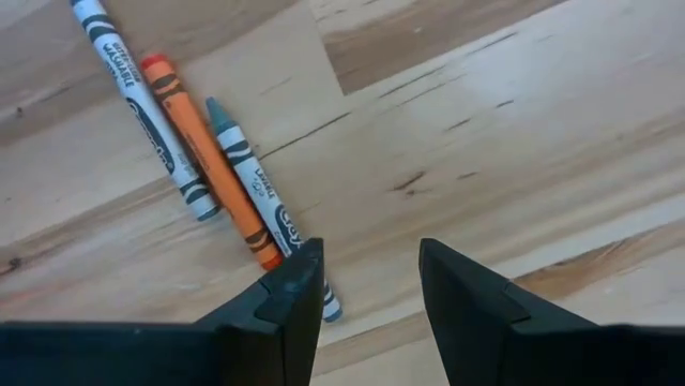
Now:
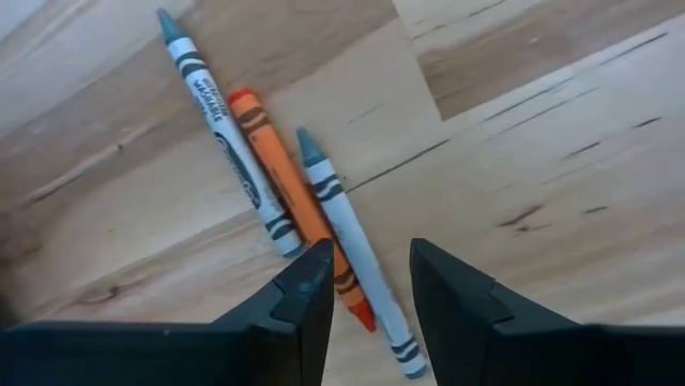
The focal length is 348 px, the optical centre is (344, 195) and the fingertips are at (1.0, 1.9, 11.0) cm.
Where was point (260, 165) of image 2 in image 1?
[175, 131]
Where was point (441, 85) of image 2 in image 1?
[342, 63]
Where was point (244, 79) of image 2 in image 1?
[157, 47]
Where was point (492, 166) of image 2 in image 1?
[386, 137]
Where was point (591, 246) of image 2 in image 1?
[464, 205]
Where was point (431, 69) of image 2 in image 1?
[334, 48]
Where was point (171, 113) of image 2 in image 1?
[79, 76]
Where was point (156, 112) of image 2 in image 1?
[62, 74]
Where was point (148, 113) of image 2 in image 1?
[52, 75]
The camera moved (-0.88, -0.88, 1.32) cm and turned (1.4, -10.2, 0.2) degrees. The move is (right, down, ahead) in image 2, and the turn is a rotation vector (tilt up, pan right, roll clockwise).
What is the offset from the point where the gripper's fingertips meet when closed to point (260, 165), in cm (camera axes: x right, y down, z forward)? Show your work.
Match in image 1: (175, 131)
Lens distortion: small
Without the rotation = (175, 131) rotated by (-1.4, 10.2, -0.2) degrees = (246, 144)
Shift in y = 144 - 165 = -21 px
Pixels from centre = 144 - 195 = -51 px
Depth = (focal length * move down - pixels from centre * move ahead) / shift = (348 * (-0.88) - (-51) * 1.32) / (-21) = (-306.24 - (-67.32)) / (-21) = -238.92 / (-21) = 11.4 cm
Right of the camera = (x - centre x) * depth / focal length = (260 - 344) * 11.4 / 348 = -2.8 cm
Down from the camera = (y - centre y) * depth / focal length = (165 - 195) * 11.4 / 348 = -1.0 cm
Offset = (right, down, depth) - fingertips = (-2.8, -1.0, 11.4) - (1.0, 1.9, 11.0) = (-3.8, -2.9, 0.4) cm
Between the fingers? no
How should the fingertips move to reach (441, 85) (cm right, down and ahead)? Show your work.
Match in image 1: (342, 63)
Lens distortion: small
Without the rotation = (342, 63) rotated by (-1.4, 10.2, -0.2) degrees = (404, 71)
Shift in x = 404 - 441 = -37 px
Pixels from centre = 404 - 344 = 60 px
Depth = (focal length * move right - pixels from centre * move ahead) / shift = (348 * (-0.88) - 60 * 1.32) / (-37) = (-306.24 - 79.2) / (-37) = -385.44 / (-37) = 10.4 cm
Right of the camera = (x - centre x) * depth / focal length = (441 - 344) * 10.4 / 348 = 2.9 cm
Down from the camera = (y - centre y) * depth / focal length = (85 - 195) * 10.4 / 348 = -3.3 cm
Offset = (right, down, depth) - fingertips = (2.9, -3.3, 10.4) - (1.0, 1.9, 11.0) = (1.9, -5.2, -0.6) cm
Between the fingers? no
